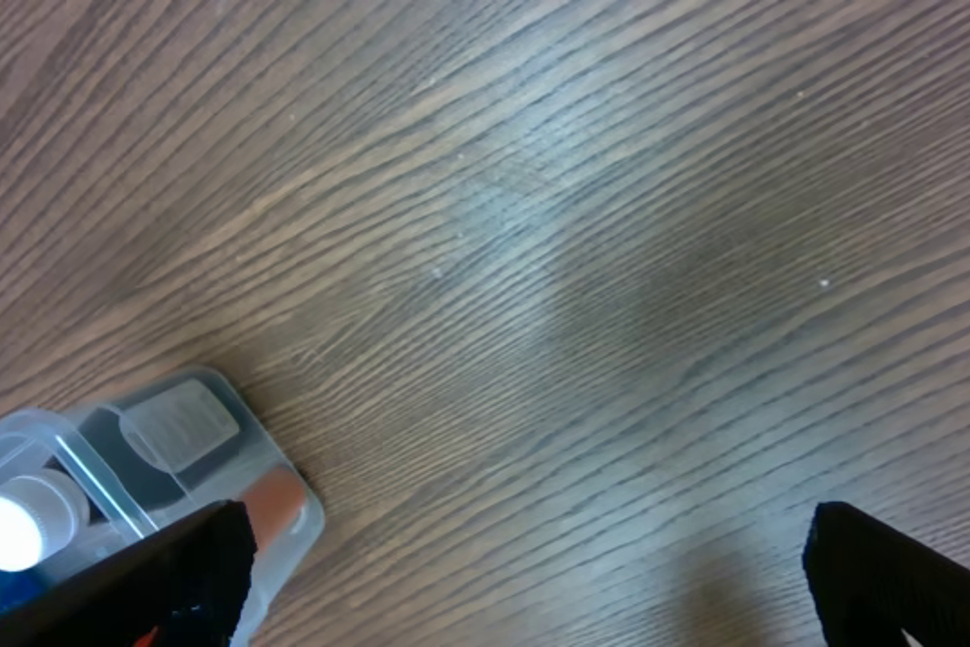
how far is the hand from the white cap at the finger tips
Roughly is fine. The straight-line distance between the gripper tips and the white cap is 0.20 m.
